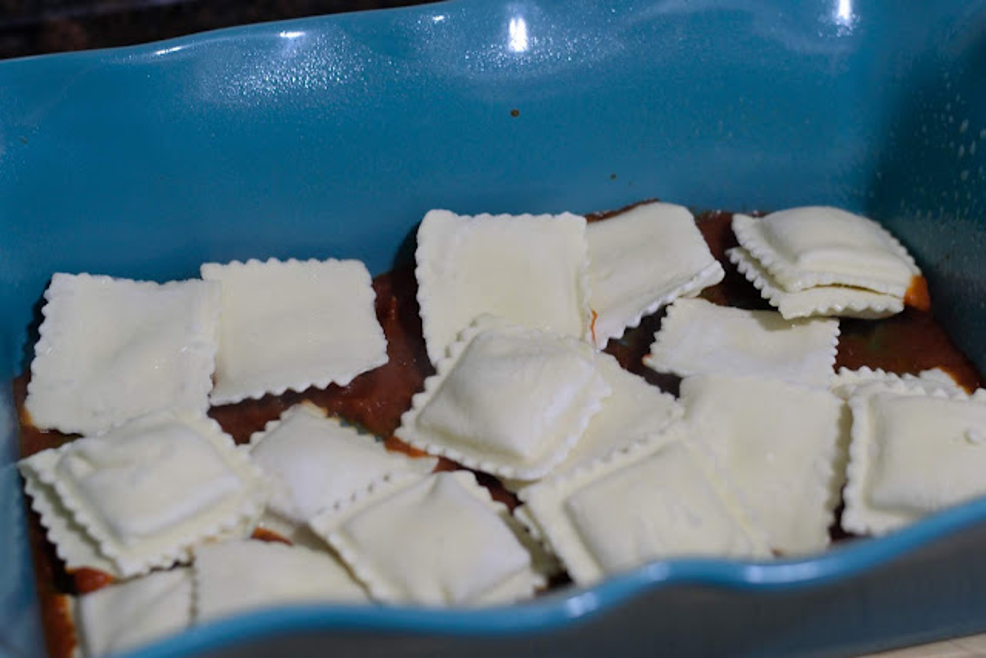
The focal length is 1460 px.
Input: The square ravioli at (641, 510) and the stacked ravioli at (826, 264): which of them is farther from the lens? Answer in a sentence.
Output: Ranking the square ravioli at (641, 510) and the stacked ravioli at (826, 264) by depth, the farther comes out as the stacked ravioli.
Input: i need the depth for point (523, 156)
Use m. Answer in a sentence.
Output: Measured from the camera, point (523, 156) is 0.442 m away.
Input: What distance is point (228, 490) from the camera at (m)? Answer in a sentence.
Output: From the viewpoint of this photo, point (228, 490) is 0.361 m away.
Input: Compute the depth of point (111, 370) in camera coordinates. Use m. Answer in a sentence.
Output: In this image, the depth of point (111, 370) is roughly 0.398 m.
Input: How far from the camera would you say point (932, 444) is (m)? Answer in a sentence.
Output: Seen from the camera, point (932, 444) lies at a depth of 0.363 m.
